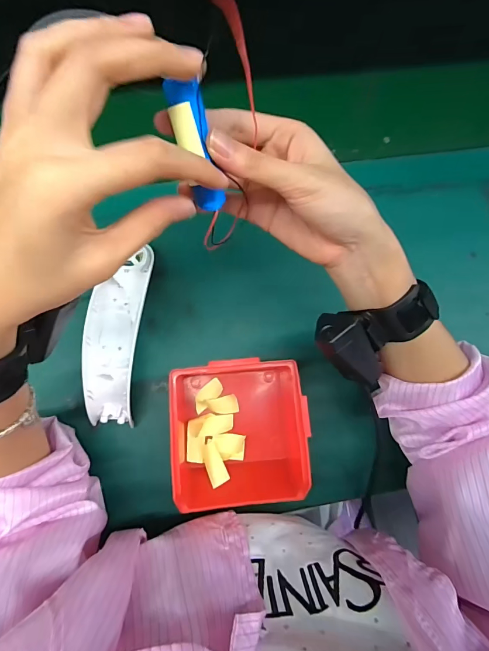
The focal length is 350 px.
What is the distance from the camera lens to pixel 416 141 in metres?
0.510

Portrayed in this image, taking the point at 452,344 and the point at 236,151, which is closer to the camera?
the point at 236,151

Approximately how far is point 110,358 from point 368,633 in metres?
0.299

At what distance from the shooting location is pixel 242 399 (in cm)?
38.0

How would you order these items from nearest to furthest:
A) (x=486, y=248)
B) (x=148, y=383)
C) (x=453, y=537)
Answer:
(x=453, y=537), (x=148, y=383), (x=486, y=248)

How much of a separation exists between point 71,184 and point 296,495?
316mm

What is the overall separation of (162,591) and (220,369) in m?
0.169

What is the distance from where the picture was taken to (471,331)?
469mm

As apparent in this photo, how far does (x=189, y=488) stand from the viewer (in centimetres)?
34.0

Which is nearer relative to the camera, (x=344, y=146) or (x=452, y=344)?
(x=452, y=344)

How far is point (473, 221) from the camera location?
0.446 m

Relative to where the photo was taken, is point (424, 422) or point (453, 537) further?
point (424, 422)

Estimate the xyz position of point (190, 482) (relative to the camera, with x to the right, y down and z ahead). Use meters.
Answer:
(-0.054, 0.156, 0.345)

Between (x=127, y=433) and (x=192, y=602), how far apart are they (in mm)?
187

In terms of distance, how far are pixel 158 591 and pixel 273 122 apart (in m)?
0.319

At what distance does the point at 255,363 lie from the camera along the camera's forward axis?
32.9 centimetres

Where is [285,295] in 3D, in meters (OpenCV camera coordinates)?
(0.045, -0.033, 0.384)

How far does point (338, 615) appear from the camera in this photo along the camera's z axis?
0.751 feet

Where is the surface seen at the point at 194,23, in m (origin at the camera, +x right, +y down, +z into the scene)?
(-0.093, -0.562, 0.645)

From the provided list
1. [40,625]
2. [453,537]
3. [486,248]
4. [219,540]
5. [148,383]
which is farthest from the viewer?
[486,248]

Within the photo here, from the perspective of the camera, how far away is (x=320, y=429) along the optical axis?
40.2 cm

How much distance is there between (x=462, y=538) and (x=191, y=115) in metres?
0.321

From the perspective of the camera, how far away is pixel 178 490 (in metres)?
0.307
